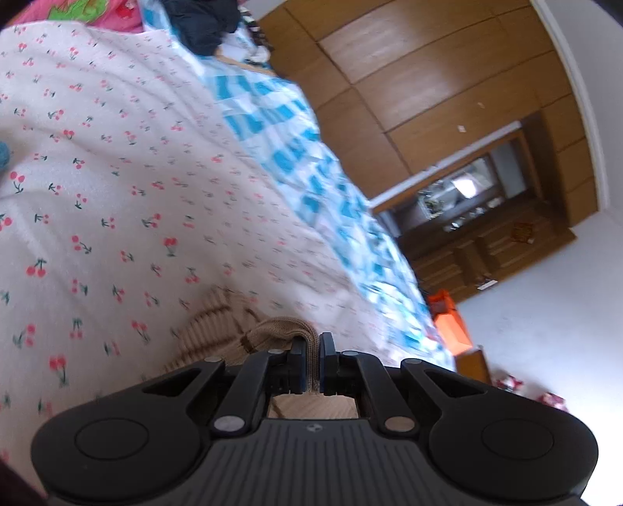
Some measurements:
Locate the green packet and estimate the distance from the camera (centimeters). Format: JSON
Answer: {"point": null, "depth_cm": null}
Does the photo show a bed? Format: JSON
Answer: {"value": true}
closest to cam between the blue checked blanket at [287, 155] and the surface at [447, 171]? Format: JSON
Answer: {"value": "blue checked blanket at [287, 155]"}
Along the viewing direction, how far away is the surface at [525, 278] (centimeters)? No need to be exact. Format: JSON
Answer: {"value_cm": 211}
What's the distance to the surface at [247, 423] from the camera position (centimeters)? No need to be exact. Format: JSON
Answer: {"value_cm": 6}
